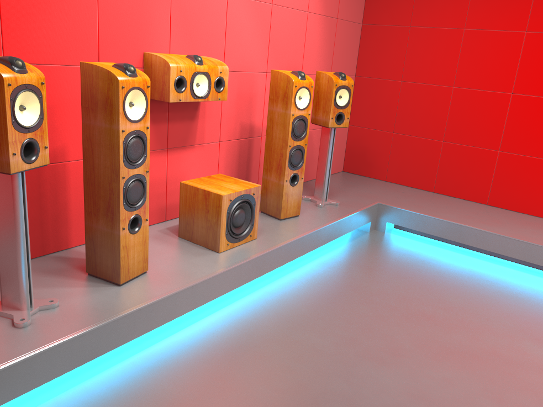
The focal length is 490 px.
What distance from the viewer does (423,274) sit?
3462mm

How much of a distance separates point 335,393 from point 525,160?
305 centimetres

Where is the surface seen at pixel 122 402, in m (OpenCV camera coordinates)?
(-0.61, 0.81, 1.99)

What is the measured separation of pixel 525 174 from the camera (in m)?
4.22

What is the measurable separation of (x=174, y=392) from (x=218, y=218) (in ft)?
3.45

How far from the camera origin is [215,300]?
2854 millimetres

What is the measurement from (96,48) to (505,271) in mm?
3160

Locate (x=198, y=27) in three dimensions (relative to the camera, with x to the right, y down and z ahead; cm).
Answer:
(-47, -113, 314)

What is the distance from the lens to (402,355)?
247 cm

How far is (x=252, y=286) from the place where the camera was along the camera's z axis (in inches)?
121

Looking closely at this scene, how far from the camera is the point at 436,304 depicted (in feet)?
10.0

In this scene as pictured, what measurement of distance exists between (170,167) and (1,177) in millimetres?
1389

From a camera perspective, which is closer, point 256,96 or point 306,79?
point 306,79

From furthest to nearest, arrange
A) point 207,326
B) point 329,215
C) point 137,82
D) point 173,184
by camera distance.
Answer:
point 329,215 > point 173,184 > point 207,326 > point 137,82

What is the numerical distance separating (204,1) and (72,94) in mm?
1103

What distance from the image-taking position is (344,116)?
150 inches

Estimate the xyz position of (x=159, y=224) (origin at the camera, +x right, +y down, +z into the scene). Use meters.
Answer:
(-0.75, 0.14, 3.26)

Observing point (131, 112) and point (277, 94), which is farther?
point (277, 94)

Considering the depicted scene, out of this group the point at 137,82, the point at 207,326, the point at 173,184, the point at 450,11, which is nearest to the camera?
the point at 137,82

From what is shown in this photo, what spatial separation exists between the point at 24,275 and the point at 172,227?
1.26 m

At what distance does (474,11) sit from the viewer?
422 cm

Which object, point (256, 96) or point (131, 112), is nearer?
point (131, 112)

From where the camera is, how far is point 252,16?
3526 mm
